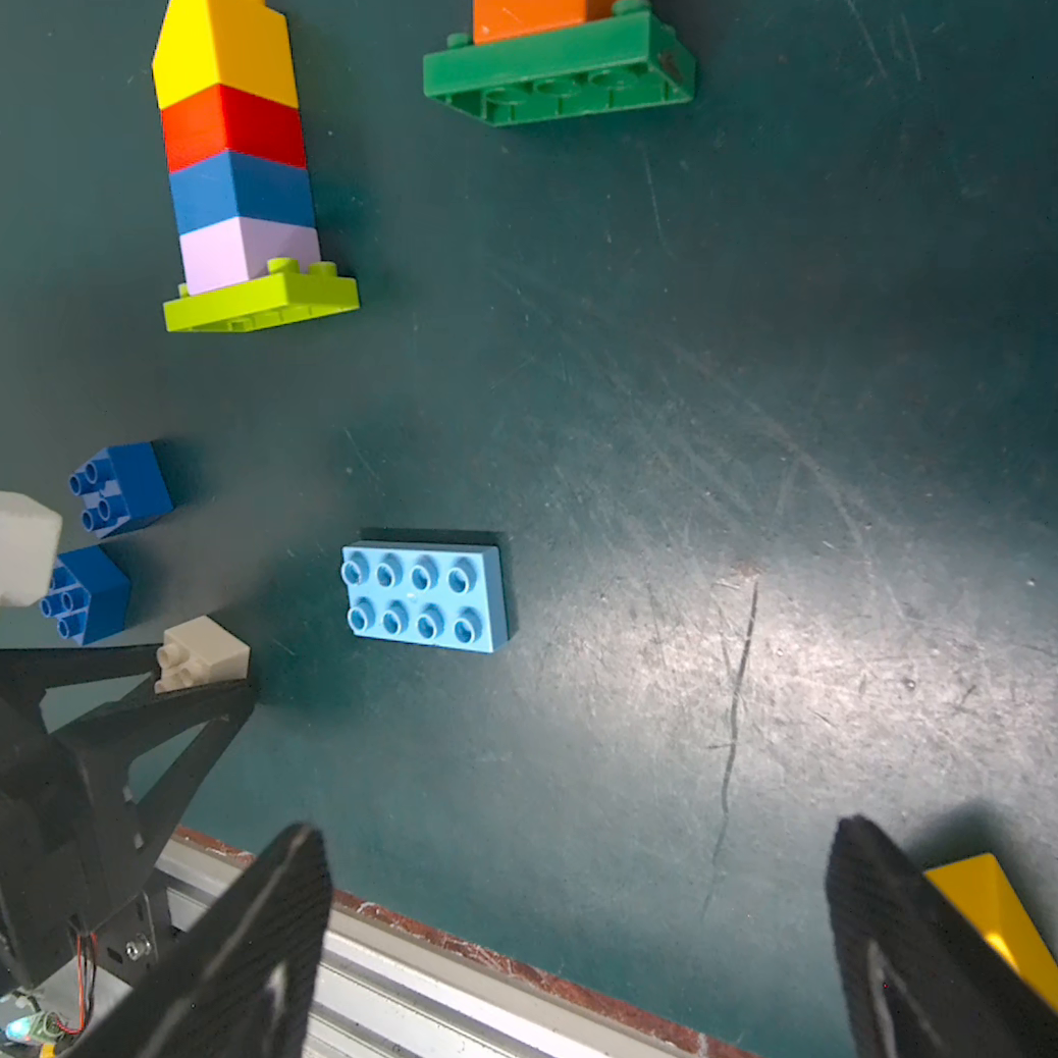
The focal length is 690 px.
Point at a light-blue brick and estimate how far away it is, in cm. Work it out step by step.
Position in the image: (426, 596)
Endpoints: (423, 643), (425, 544)
Span in the image = √((425 - 423)² + (643 - 544)²) = 99 px
Real span ≈ 3.2 cm
Distance from the camera = focal length · real span / span in the image = 690 · 3.2 / 99 = 22.3 cm
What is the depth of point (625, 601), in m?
0.211
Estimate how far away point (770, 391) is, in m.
0.181
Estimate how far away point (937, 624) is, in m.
0.170
